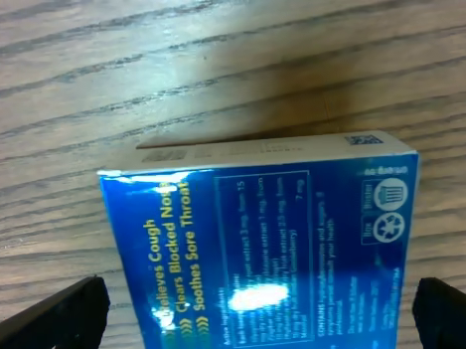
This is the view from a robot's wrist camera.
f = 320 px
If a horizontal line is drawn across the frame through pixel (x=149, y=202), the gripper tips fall below it.
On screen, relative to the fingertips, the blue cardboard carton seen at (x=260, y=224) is higher.
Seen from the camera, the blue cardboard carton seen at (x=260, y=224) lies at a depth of 85 mm.
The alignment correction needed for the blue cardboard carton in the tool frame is 1 mm to the right and 24 mm up.
